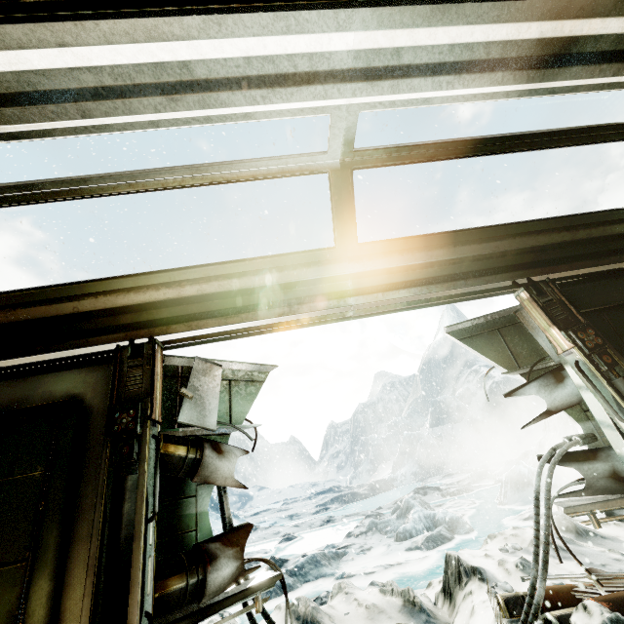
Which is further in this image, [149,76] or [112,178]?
[112,178]

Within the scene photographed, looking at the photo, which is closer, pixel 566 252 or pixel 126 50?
pixel 126 50

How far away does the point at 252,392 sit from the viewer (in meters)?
3.37

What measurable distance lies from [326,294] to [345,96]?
144 cm

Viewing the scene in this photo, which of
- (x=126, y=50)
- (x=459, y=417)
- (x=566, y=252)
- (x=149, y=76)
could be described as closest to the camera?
(x=126, y=50)

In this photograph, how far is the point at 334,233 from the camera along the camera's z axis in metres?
2.59

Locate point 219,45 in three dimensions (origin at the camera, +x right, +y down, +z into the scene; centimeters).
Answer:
(-50, -144, 168)

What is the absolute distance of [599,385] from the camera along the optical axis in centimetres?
243

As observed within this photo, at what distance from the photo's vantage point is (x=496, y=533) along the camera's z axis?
209 inches

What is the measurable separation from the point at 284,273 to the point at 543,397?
2.78 meters

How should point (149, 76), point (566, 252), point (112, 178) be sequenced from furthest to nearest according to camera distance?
point (566, 252) → point (112, 178) → point (149, 76)

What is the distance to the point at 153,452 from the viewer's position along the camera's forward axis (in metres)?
2.16

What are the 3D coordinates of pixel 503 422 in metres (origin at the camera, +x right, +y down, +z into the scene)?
(25.18, 14.54, 41.00)

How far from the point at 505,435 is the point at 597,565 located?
1694 inches

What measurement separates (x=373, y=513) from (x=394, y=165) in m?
20.4

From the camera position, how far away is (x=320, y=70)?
1.88 meters

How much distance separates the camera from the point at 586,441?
287cm

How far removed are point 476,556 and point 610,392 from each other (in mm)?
3951

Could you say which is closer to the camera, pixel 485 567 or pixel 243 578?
pixel 243 578

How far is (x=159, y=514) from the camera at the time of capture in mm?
2369

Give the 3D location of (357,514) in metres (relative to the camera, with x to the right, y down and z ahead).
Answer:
(2.99, 13.35, 20.59)

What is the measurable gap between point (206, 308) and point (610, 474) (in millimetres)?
3671

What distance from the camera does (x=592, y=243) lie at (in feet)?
9.80
